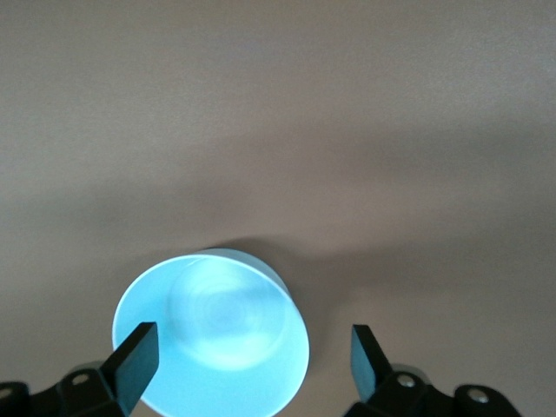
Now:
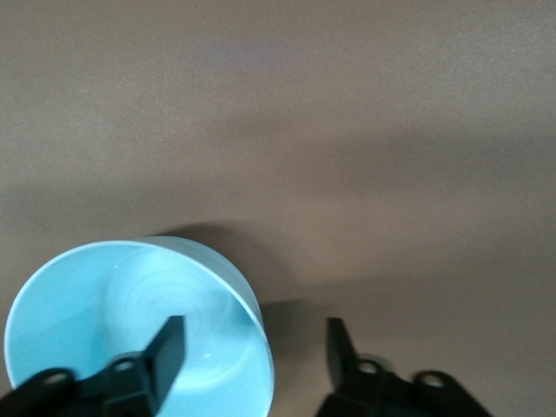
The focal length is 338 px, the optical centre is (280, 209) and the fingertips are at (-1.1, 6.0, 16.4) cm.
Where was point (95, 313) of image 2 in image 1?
[164, 311]
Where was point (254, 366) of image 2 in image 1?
[290, 341]
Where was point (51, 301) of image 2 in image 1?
[138, 303]
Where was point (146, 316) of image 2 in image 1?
[203, 310]
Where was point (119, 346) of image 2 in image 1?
[182, 334]
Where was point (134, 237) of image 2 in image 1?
[190, 250]
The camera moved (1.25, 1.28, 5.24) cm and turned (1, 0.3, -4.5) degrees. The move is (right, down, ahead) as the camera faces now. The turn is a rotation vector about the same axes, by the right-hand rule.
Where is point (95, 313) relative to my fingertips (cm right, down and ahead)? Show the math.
Match in image 1: (164, 311)
Lens distortion: small
With the camera's turn undone = (164, 311) rotated by (-1, -0.3, 4.5) degrees = (153, 308)
Parallax in x = 153 − 95 = 58 px
Pixels from centre = 153 − 280 = -127 px
Depth = (focal length × move right − pixels from centre × move ahead) ÷ parallax = (338 × 1.25 − (-127) × 5.24) ÷ 58 = (422.5 − (-665.48)) ÷ 58 = 1087.98 ÷ 58 = 18.8 cm
Right of the camera = (x − centre x) × depth ÷ focal length = (95 − 280) × 18.8 ÷ 338 = -10.3 cm
Down from the camera = (y − centre y) × depth ÷ focal length = (313 − 209) × 18.8 ÷ 338 = 5.8 cm
Offset = (right, down, depth) − fingertips = (-10.3, 5.8, 18.8) − (-1.1, 6.0, 16.4) = (-9.2, -0.2, 2.4) cm
If I closed now, would that point be between the fingertips? no
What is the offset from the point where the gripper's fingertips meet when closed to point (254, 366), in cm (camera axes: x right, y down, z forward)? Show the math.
Match in image 1: (290, 341)
Lens distortion: small
With the camera's turn undone = (290, 341) rotated by (-1, -0.3, 4.5) degrees = (278, 348)
Parallax in x = 278 − 254 = 24 px
Pixels from centre = 278 − 280 = -2 px
Depth = (focal length × move right − pixels from centre × move ahead) ÷ parallax = (338 × 1.25 − (-2) × 5.24) ÷ 24 = (422.5 − (-10.48)) ÷ 24 = 432.98 ÷ 24 = 18.0 cm
Right of the camera = (x − centre x) × depth ÷ focal length = (254 − 280) × 18.0 ÷ 338 = -1.4 cm
Down from the camera = (y − centre y) × depth ÷ focal length = (366 − 209) × 18.0 ÷ 338 = 8.4 cm
Offset = (right, down, depth) − fingertips = (-1.4, 8.4, 18.0) − (-1.1, 6.0, 16.4) = (-0.3, 2.4, 1.6) cm
If I closed now, would that point be between the fingertips? no
